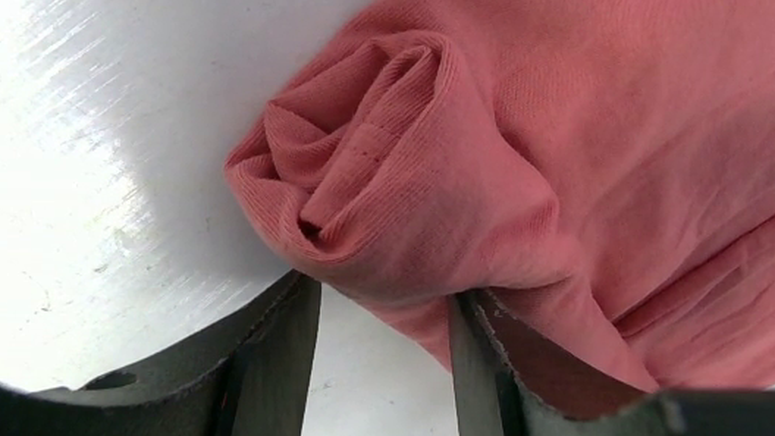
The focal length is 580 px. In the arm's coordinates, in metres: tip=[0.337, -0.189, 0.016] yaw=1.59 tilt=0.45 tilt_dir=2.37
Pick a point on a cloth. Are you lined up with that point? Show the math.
Cloth: at (604, 113)
Spot straight below the gripper: (381, 277)
Offset right in the image ≈ 0.059 m
Offset up in the image ≈ 0.039 m
Image right, in the arm's axes = (cos(yaw), sin(yaw)) = (cos(1.59), sin(1.59)) = (-0.019, 1.000)
Image up, in the arm's axes = (-sin(yaw), cos(yaw)) = (-1.000, -0.019)
Move = offset right * image right + offset up * image up = 0.059 * (-0.019, 1.000) + 0.039 * (-1.000, -0.019) = (-0.040, 0.058) m
Goal = tip + move = (0.337, -0.189) + (-0.040, 0.058) = (0.297, -0.131) m
Length of the move = sqrt((-0.040)^2 + 0.058^2) = 0.070 m
Lined up (within 0.02 m)? 0.070 >= 0.02, so no
